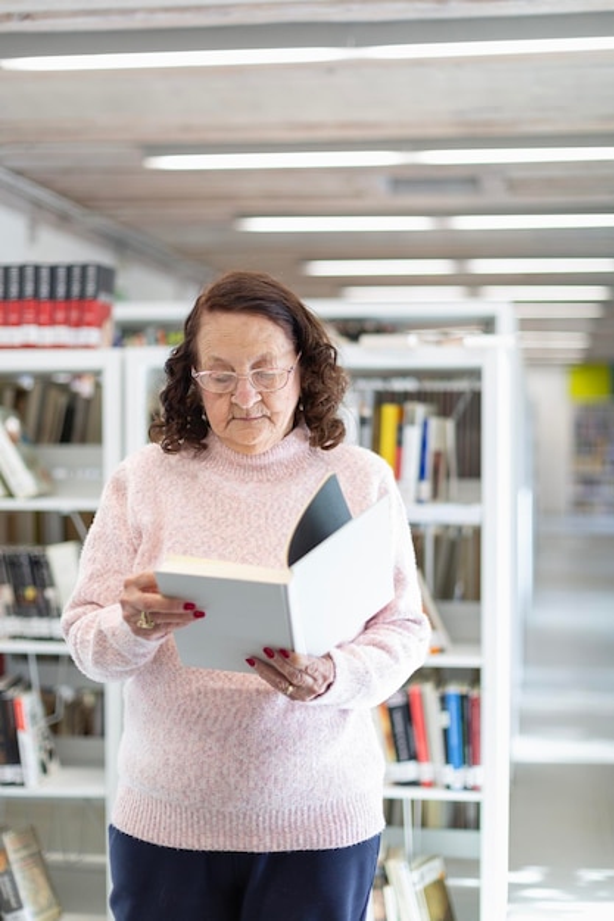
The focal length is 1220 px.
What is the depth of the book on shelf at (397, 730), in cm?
353.1
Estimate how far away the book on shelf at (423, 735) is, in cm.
352.9
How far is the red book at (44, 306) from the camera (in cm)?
369.5
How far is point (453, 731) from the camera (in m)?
3.496
